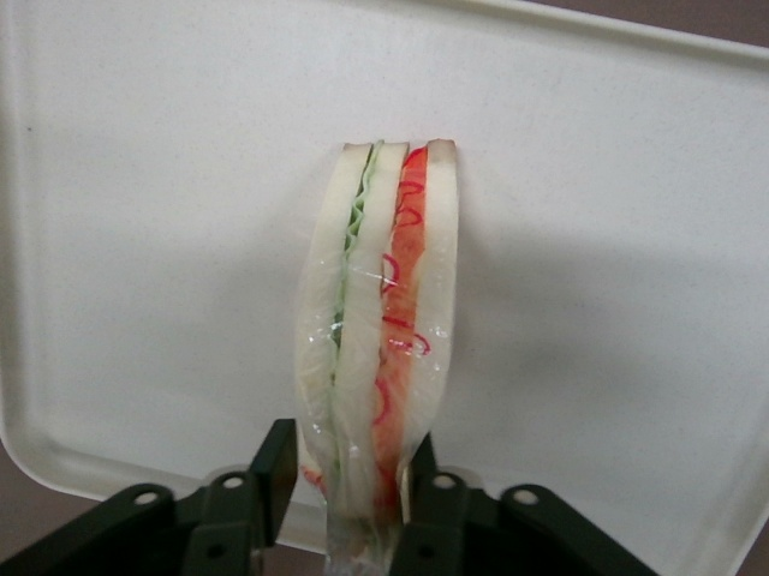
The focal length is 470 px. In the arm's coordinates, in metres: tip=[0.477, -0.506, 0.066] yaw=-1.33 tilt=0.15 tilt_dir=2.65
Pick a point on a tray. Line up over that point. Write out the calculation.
Tray: pixel (174, 131)
Where the gripper would land: (353, 443)
Offset right in the picture ≈ -0.083 m
Offset up in the picture ≈ 0.109 m
Picture right, in the arm's axes = (cos(yaw), sin(yaw)) = (cos(-1.33), sin(-1.33)) = (0.238, -0.971)
Picture up, in the arm's axes = (-sin(yaw), cos(yaw)) = (0.971, 0.238)
Move = offset right × picture right + offset up × picture up = -0.083 × (0.238, -0.971) + 0.109 × (0.971, 0.238) = (0.086, 0.107) m
New position = tip + move = (0.477, -0.506) + (0.086, 0.107) = (0.563, -0.399) m
Distance to move = √(0.086² + 0.107²) = 0.137 m
Lined up already (within 0.02 m)? 0.137 ≥ 0.02, so no
